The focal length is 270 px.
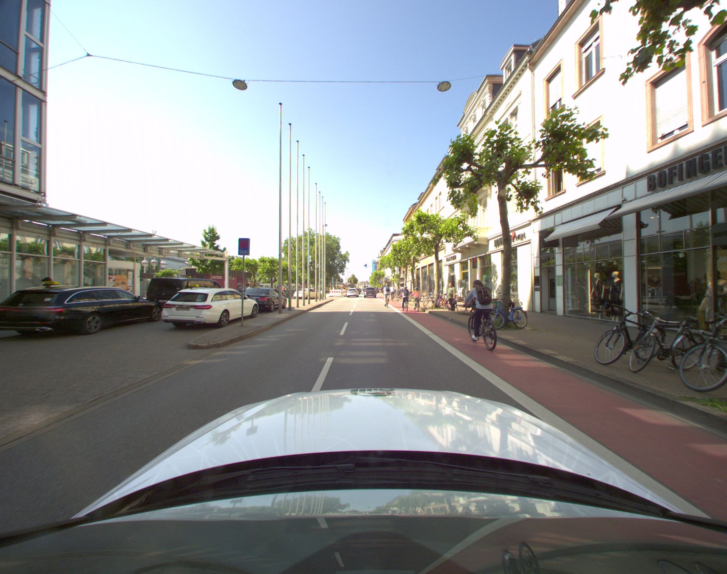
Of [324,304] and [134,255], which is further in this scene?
[324,304]

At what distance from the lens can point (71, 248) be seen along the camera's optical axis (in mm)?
13312

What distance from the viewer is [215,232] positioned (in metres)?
25.6

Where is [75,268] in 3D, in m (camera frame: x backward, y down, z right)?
(-13.60, -0.81, -14.67)

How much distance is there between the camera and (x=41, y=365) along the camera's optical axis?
5373 mm

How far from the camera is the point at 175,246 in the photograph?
18.7m

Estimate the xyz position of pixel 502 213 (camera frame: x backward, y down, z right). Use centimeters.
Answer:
(-981, -254, 483)

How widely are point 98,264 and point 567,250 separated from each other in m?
24.4

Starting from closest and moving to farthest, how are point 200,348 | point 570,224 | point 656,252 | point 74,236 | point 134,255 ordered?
1. point 200,348
2. point 656,252
3. point 570,224
4. point 74,236
5. point 134,255

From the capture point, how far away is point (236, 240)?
32.0 feet

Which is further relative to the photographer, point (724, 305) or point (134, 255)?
point (134, 255)

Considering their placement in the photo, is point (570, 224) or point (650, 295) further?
point (570, 224)

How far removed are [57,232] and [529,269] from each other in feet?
77.8

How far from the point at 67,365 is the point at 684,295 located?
1711cm

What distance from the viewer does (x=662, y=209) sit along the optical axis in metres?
8.92

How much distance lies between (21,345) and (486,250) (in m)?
23.3

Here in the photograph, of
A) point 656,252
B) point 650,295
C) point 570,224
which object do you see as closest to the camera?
point 656,252

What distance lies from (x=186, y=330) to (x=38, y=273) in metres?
9.26

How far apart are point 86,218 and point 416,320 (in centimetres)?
1479

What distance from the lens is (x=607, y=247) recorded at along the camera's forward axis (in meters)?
13.1

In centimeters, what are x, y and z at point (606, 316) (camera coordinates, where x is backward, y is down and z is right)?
(-1100, 124, 961)

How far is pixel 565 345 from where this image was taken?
6729mm

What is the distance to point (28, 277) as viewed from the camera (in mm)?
11944
